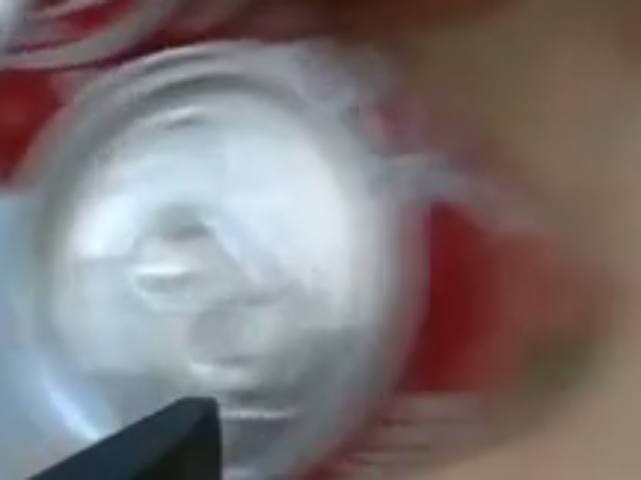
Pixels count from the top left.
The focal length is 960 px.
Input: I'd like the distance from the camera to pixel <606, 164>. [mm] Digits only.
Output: 355
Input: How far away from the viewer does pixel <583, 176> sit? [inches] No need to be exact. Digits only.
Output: 14
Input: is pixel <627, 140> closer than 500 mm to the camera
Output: Yes.
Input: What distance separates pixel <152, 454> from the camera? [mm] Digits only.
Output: 92
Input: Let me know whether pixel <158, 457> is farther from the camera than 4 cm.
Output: Yes.
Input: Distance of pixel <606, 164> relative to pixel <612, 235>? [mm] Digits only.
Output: 27
